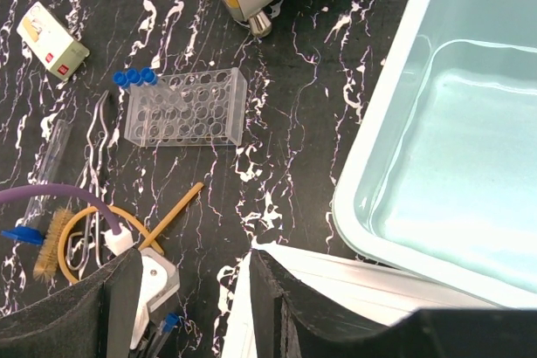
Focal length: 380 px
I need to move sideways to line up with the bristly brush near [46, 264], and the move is 20.0 cm to the left.
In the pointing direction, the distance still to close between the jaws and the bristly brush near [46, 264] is 17.8 cm.
